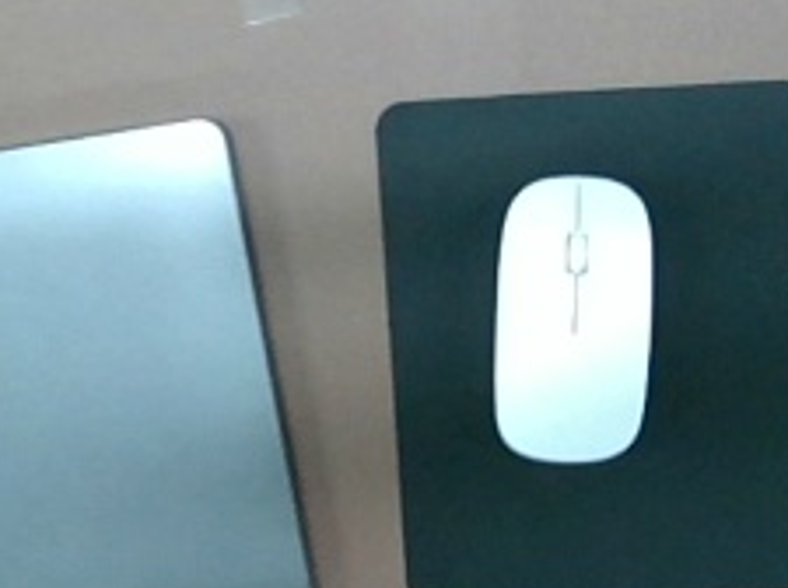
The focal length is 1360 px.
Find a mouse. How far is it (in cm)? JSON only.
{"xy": [579, 229], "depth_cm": 51.0}
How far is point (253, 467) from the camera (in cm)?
54.4
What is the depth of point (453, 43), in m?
0.51
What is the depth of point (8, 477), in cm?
55.3
